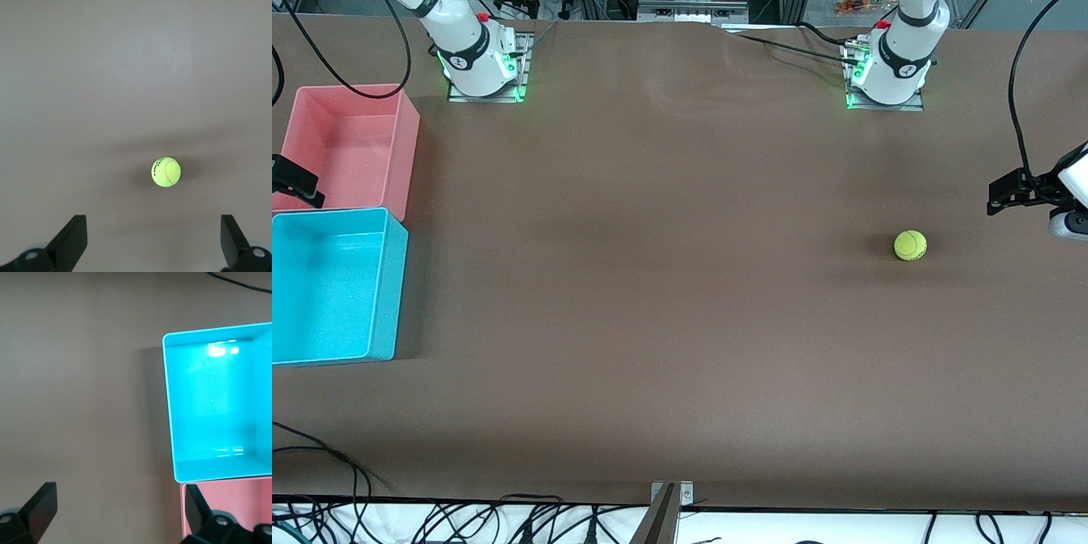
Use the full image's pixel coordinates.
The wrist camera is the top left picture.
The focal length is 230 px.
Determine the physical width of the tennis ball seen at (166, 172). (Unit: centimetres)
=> 6.6 cm.
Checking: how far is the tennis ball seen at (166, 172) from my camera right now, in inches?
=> 19.1 in.
